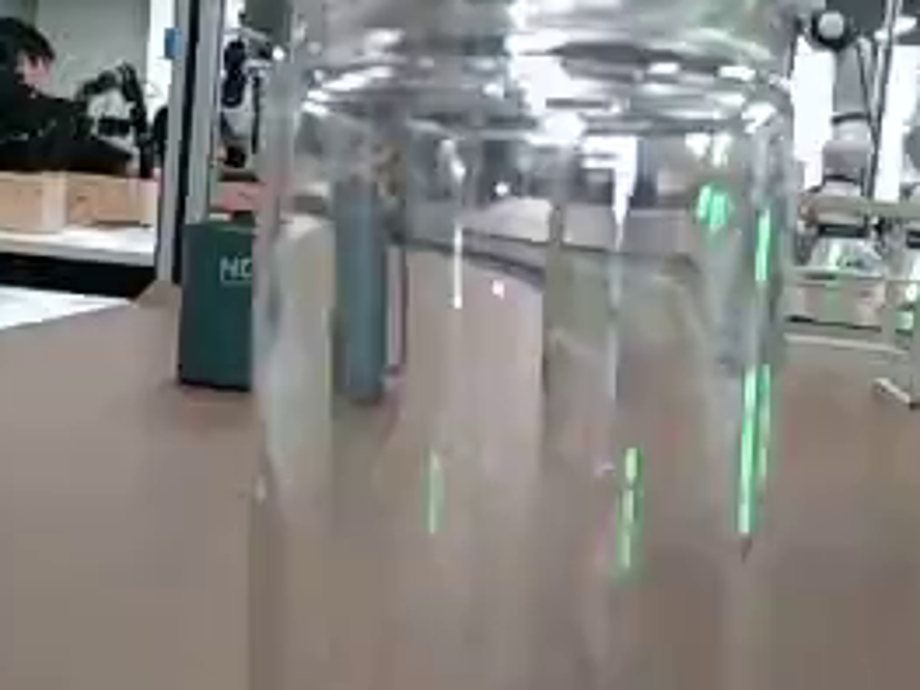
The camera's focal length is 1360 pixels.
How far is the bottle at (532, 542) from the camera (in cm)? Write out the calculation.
True size ≈ 4.8 cm
Edge pixels: (252, 536), (749, 548)
Size in the image = √((749 - 252)² + (548 - 536)²) = 497 px
Depth = focal length · true size / size in the image = 1360 · 4.8 / 497 = 13.1 cm
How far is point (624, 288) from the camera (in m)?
0.12
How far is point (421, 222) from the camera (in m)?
0.12
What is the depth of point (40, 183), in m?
2.31
